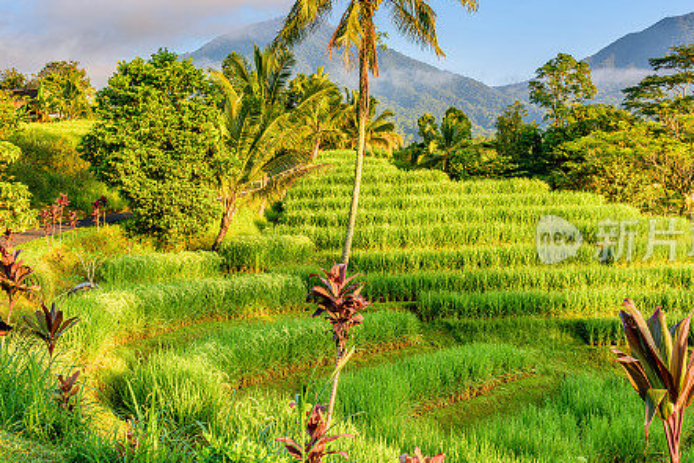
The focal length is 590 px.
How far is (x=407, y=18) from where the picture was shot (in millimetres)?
14876

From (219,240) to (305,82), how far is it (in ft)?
64.1

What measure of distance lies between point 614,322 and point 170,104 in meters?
12.2

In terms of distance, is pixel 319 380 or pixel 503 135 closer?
pixel 319 380

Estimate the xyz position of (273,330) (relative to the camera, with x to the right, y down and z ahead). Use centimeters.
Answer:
(-128, 171, 1011)

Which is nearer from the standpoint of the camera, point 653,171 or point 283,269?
point 283,269

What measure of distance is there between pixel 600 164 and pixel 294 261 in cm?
1736

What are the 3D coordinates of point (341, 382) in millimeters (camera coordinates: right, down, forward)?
(-117, 2234, 8845)

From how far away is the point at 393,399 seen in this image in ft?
27.1

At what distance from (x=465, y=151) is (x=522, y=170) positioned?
3256 mm

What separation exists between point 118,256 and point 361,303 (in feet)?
39.5

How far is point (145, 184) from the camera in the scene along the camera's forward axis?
51.4 ft

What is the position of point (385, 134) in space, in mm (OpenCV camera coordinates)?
(2493, -6849, 42907)

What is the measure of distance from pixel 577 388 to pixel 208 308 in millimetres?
6787

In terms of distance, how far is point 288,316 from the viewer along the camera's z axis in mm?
13217

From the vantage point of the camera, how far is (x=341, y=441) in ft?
15.0

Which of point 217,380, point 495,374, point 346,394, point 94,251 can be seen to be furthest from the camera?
point 94,251

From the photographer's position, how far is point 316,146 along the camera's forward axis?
30.4m

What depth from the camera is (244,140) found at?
18515 millimetres

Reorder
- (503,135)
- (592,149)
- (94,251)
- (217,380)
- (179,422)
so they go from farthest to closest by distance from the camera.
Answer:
1. (503,135)
2. (592,149)
3. (94,251)
4. (217,380)
5. (179,422)

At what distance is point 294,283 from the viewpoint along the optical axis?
45.8 ft

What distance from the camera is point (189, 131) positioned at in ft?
53.3

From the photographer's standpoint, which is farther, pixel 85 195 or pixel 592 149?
pixel 592 149
